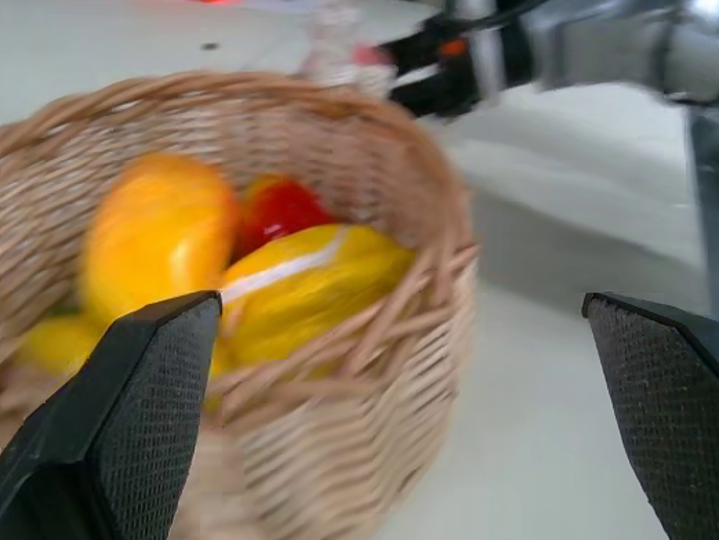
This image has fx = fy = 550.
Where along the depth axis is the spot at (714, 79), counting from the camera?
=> 29.1 cm
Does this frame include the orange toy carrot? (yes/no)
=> No
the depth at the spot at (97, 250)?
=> 19.2 cm
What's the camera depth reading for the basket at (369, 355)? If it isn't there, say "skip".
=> 14.2 cm
